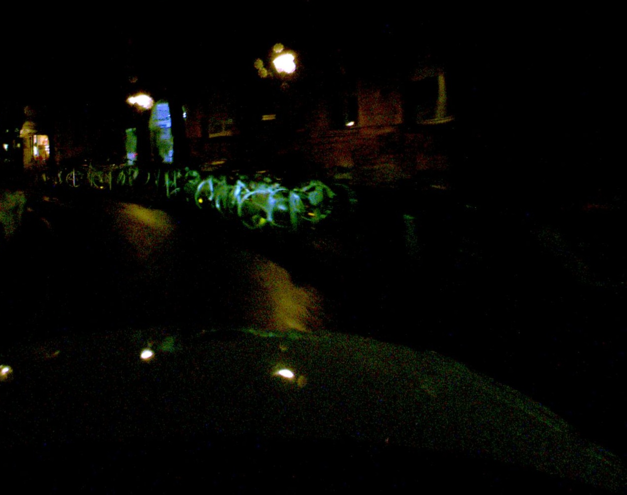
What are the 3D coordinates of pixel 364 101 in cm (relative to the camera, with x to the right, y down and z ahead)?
(151, -405, 1400)

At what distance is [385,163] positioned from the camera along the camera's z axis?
1350cm

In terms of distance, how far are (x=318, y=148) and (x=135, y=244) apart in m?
9.22

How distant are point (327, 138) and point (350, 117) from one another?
0.97 metres

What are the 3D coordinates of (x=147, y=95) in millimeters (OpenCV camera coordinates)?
(-7651, -6970, 21518)

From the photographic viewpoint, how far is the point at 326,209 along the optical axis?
930 centimetres

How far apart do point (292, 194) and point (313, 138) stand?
7466 mm

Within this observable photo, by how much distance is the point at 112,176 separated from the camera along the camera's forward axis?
54.4 feet

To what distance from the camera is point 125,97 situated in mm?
23191

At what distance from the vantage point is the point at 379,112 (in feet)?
44.1

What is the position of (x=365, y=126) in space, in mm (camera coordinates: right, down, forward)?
(1496, -3333, 14096)

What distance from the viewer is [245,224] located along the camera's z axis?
8.97 meters

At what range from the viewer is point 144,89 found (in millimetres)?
21353

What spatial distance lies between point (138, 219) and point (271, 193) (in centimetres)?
323

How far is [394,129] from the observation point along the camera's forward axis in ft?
42.2

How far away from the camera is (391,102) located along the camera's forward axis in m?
12.9

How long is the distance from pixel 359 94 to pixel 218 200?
21.0ft
